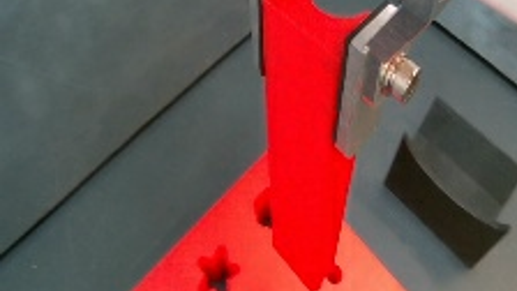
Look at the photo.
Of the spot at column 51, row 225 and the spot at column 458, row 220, the spot at column 51, row 225 is lower.
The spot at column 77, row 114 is forty-four millimetres above the floor.
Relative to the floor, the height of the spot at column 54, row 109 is fifty-six millimetres.
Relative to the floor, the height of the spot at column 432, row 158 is zero millimetres.
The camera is three hundred sixty-seven millimetres above the floor.
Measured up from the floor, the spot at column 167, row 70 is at twenty-seven millimetres.
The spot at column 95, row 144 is twenty millimetres above the floor.
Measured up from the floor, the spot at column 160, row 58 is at thirty-seven millimetres.
